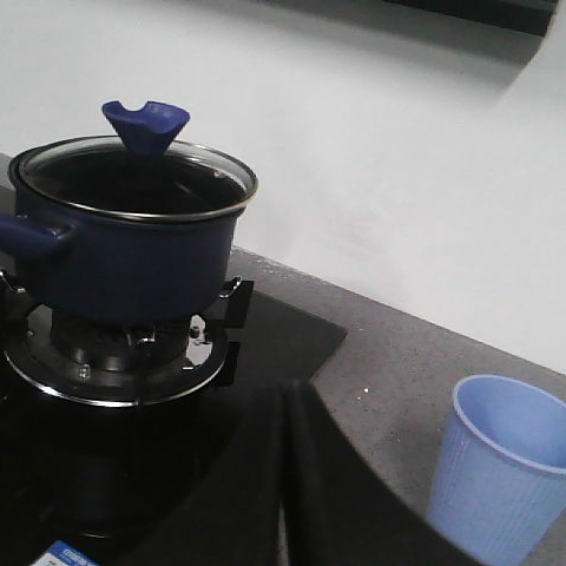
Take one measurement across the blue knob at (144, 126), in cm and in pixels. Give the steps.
Physical span ≈ 4.1 cm
Edges: (144, 156), (145, 103)
Span in pixels = sqrt((145 - 144)^2 + (156 - 103)^2) = 53 px
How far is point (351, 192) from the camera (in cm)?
62.7
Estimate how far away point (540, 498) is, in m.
0.298
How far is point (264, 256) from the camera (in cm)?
70.8
